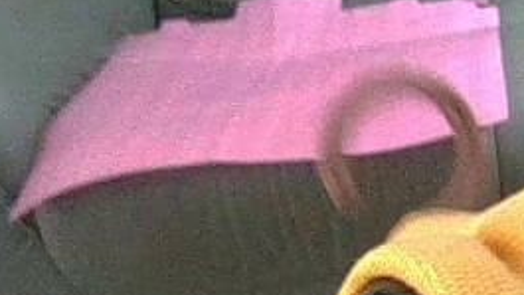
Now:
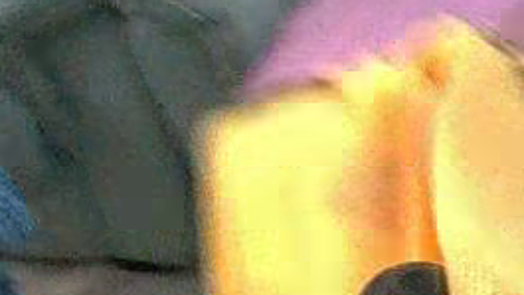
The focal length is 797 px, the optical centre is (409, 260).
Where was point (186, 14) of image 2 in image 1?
out of view
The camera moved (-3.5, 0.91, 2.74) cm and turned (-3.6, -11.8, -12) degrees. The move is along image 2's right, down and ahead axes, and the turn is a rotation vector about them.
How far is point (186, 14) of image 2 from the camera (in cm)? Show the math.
Same point in image 1: out of view, so can't triangulate
Depth ≈ 97.0 cm
